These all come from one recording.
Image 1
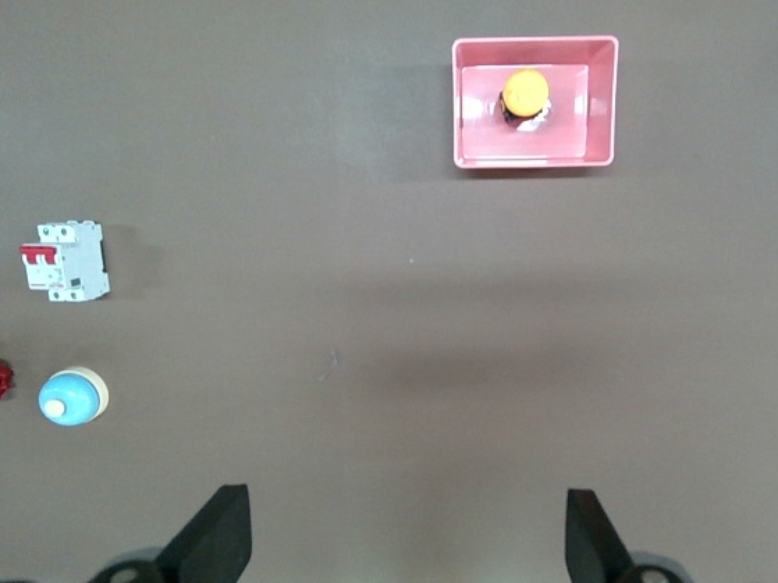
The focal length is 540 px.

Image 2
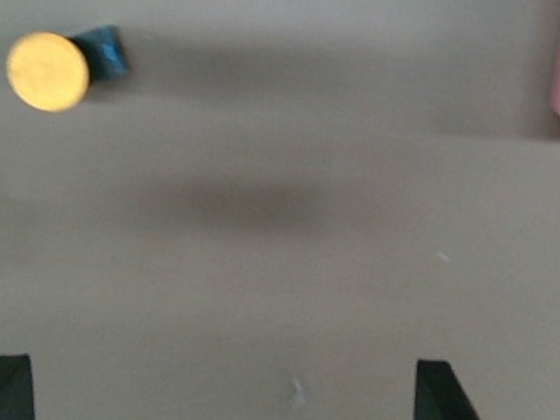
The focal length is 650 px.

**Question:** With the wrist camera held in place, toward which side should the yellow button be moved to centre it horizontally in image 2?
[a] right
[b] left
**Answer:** [a] right

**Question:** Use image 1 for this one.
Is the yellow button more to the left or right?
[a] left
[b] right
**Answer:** [b] right

